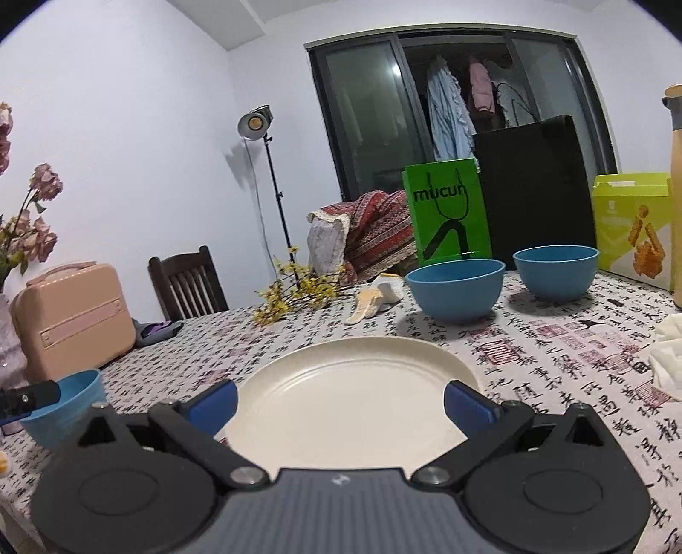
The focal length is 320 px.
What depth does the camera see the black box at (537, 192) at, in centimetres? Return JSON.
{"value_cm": 56}
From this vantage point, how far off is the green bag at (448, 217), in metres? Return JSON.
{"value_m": 0.68}
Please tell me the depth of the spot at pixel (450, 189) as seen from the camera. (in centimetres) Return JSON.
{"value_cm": 66}
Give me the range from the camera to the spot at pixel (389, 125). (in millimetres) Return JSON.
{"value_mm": 1999}
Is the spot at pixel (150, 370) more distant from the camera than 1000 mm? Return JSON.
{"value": false}
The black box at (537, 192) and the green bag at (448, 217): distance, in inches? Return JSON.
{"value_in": 9}
